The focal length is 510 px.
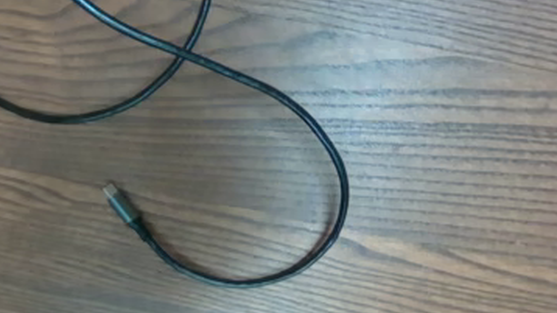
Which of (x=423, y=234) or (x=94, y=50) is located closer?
(x=94, y=50)

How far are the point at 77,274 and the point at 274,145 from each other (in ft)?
0.514

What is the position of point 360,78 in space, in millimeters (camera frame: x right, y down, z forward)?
(49, -47, 325)

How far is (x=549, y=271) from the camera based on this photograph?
346 mm

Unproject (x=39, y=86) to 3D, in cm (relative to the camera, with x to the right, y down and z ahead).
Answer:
(-15.0, -4.4, 30.9)

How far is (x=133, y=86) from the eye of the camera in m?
0.314

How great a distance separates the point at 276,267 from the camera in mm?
332

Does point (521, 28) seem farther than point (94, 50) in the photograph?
Yes

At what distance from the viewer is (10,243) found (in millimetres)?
316

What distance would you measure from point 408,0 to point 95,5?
188 millimetres

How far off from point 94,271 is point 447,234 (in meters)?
0.234

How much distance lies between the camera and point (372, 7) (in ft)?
1.055

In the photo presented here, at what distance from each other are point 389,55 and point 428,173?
7.8 centimetres

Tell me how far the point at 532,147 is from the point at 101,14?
0.919 feet

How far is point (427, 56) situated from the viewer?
12.87 inches

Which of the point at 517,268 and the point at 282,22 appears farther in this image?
the point at 517,268

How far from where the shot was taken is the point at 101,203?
31.8 cm

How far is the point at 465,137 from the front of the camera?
1.094 ft

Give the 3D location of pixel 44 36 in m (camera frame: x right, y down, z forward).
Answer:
(-0.145, -0.074, 0.307)

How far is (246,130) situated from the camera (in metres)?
0.322
